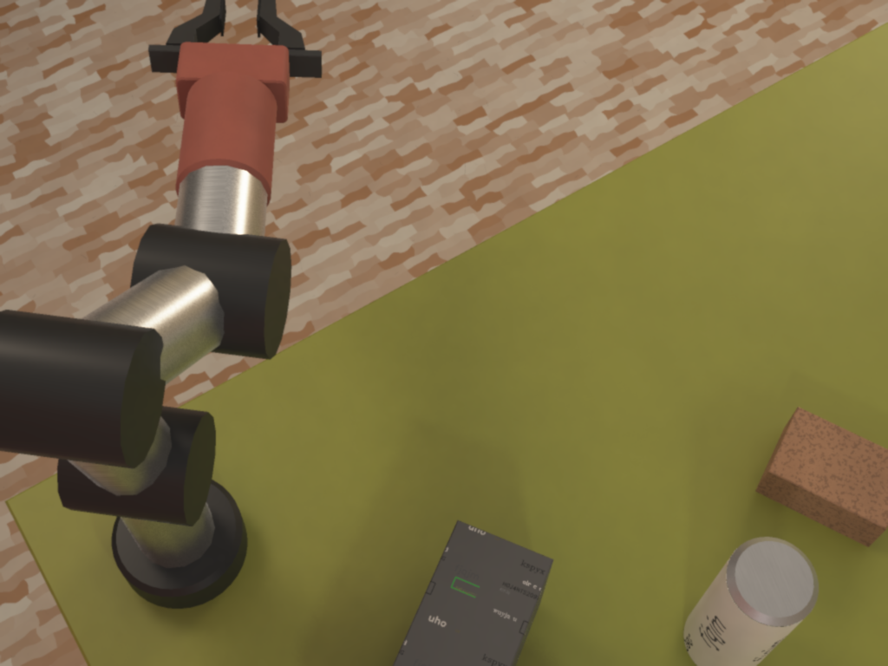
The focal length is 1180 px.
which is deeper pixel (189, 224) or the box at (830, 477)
The box at (830, 477) sits farther back.
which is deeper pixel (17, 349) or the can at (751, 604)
The can at (751, 604) sits farther back.
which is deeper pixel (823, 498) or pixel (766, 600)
Pixel (823, 498) sits farther back.
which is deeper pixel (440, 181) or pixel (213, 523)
Pixel (440, 181) sits farther back.
